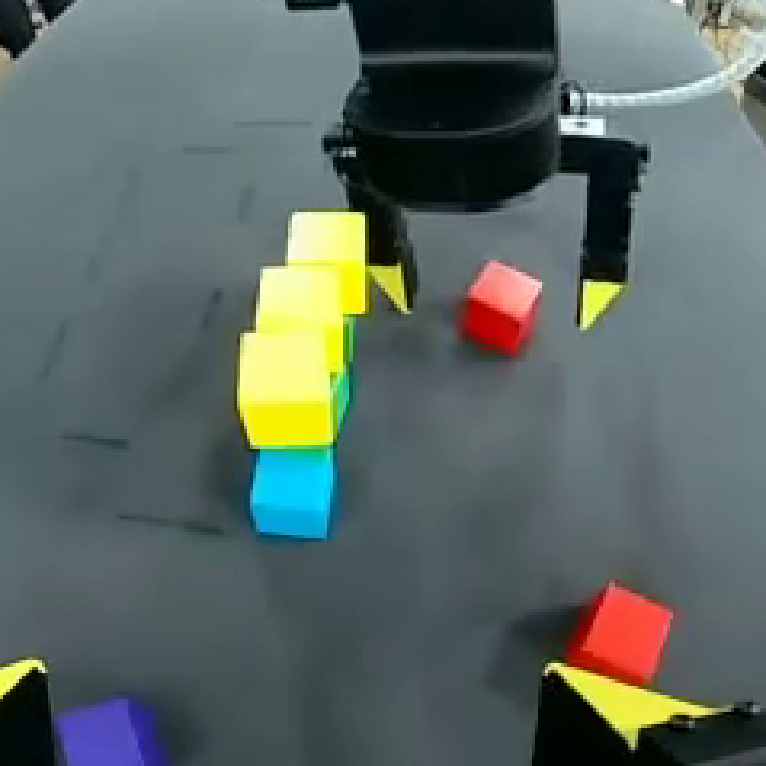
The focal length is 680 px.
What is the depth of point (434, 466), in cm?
30.1
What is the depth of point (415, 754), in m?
0.237
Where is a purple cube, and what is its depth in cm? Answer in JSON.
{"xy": [113, 751], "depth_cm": 22.1}
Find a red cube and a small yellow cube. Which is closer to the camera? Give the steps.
Red cube: pixel (498, 318), depth ≈ 31.1 cm
Small yellow cube: pixel (299, 293), depth ≈ 24.4 cm
Depths: 24.4 < 31.1
Closer to the camera: small yellow cube
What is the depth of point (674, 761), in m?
0.064
